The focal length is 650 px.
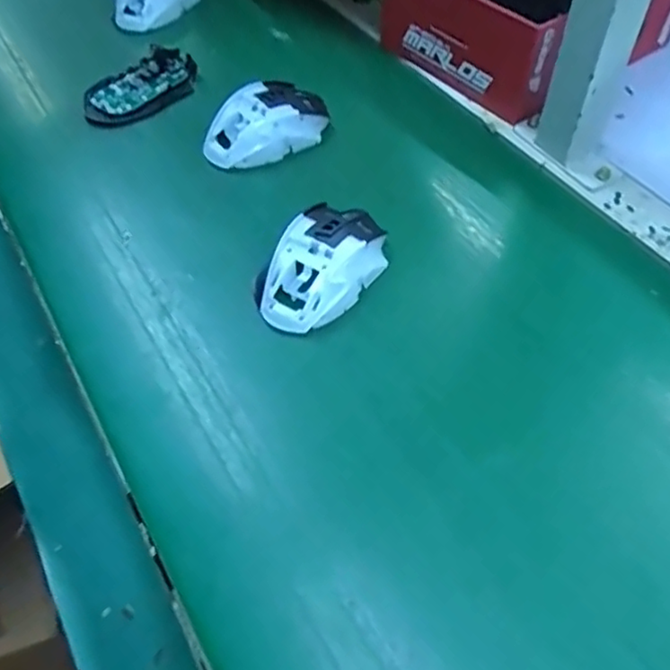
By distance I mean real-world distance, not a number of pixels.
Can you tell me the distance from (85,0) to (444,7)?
0.696 metres

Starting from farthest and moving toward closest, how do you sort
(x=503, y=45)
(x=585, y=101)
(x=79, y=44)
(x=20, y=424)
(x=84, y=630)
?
1. (x=79, y=44)
2. (x=503, y=45)
3. (x=585, y=101)
4. (x=20, y=424)
5. (x=84, y=630)

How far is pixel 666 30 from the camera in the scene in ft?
2.104

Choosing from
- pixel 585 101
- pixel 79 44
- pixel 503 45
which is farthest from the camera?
pixel 79 44

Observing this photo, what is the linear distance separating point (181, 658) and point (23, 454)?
15.8 cm

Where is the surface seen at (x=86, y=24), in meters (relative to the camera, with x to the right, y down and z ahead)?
(-0.395, -0.494, 1.026)

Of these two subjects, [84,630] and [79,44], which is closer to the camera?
[84,630]

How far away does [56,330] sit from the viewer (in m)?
0.435

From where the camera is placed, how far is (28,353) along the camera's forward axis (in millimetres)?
422

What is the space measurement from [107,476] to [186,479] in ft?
0.149

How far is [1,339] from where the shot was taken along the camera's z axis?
16.91 inches

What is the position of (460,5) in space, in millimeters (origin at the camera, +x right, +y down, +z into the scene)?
(109, -286, 561)

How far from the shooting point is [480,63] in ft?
1.861

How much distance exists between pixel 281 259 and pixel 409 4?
0.321m

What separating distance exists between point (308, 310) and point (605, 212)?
0.836 feet

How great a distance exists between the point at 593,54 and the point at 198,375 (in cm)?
35.8

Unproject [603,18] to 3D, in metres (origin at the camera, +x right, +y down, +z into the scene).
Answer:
(0.185, -0.218, 0.444)

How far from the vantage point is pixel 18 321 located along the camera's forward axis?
43.7cm

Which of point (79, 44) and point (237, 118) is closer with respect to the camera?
point (237, 118)

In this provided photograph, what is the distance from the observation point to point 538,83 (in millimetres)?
543

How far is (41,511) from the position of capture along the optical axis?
35.8cm

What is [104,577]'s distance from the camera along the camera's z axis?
1.103 ft
